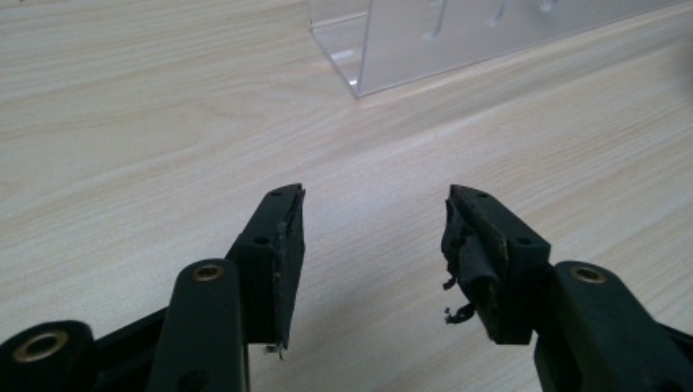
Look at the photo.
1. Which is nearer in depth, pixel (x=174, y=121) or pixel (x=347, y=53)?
pixel (x=174, y=121)
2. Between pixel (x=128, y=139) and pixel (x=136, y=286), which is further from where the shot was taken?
pixel (x=128, y=139)
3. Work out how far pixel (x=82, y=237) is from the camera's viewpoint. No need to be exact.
0.14m
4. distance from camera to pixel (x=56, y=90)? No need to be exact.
0.18m
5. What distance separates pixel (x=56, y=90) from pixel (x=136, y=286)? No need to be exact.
0.12m
